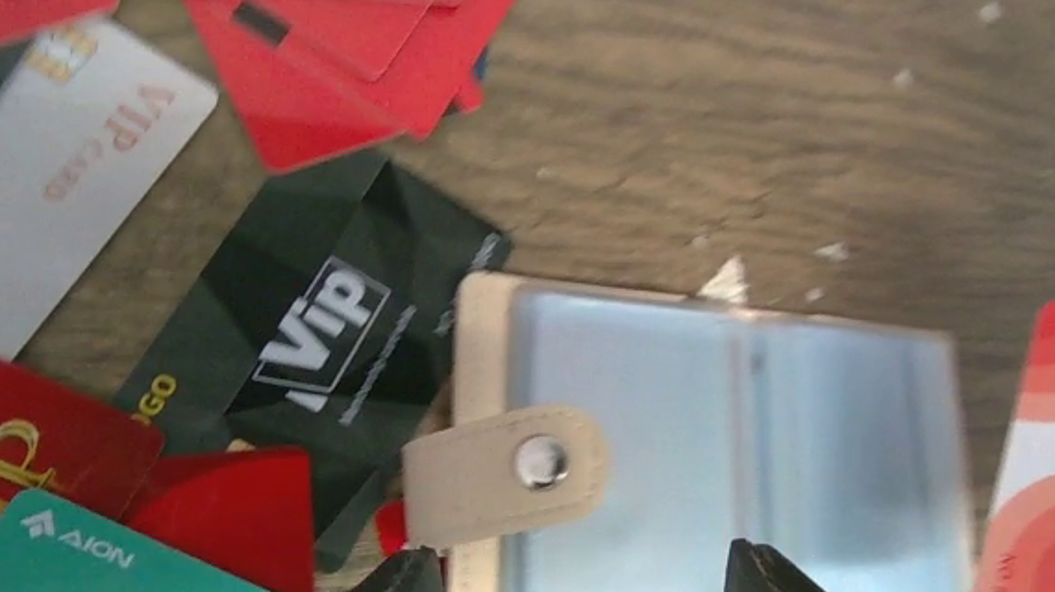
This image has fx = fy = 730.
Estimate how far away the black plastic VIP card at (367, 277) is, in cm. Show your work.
True size ≈ 6.8 cm
Edges: (254, 443), (429, 187)
Size in the image = √((429 - 254)² + (443 - 187)²) = 310 px
Distance from the camera = focal length × true size / size in the image = 730 × 6.8 / 310 = 16.0 cm
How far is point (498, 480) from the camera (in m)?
0.135
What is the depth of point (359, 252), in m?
0.159
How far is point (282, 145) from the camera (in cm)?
15.6
